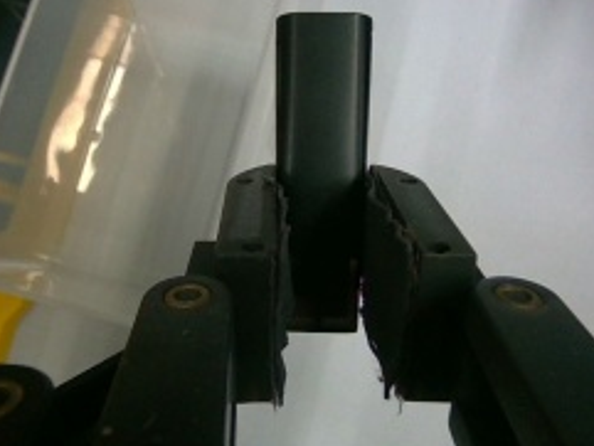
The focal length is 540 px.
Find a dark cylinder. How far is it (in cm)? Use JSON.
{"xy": [324, 40], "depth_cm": 8.9}
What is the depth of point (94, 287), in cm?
24.0
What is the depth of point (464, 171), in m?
0.25
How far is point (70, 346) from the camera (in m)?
0.24
